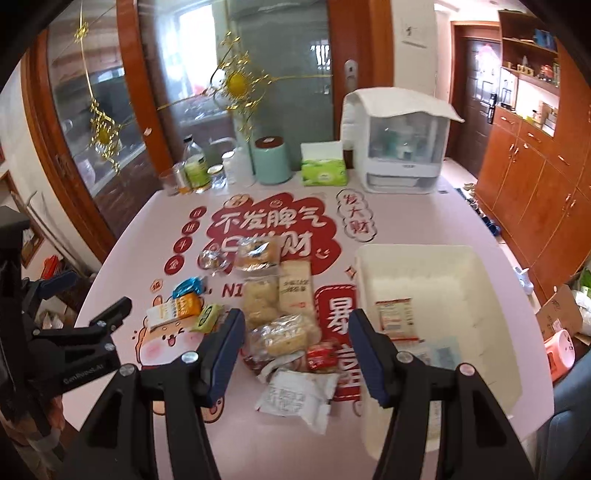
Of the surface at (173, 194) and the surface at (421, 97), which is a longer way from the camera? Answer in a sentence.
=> The more distant is the surface at (173, 194).
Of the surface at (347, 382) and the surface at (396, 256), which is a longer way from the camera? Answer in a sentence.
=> The more distant is the surface at (396, 256).
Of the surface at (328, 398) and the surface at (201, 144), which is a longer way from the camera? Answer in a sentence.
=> The more distant is the surface at (201, 144).
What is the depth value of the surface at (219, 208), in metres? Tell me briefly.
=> About 0.62 m.
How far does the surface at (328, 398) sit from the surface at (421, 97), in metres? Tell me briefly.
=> Roughly 0.66 m in a straight line.
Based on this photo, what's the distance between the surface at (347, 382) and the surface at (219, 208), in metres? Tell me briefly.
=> ~0.55 m
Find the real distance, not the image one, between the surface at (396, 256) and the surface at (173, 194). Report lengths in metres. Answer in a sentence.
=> I get 0.76 m.
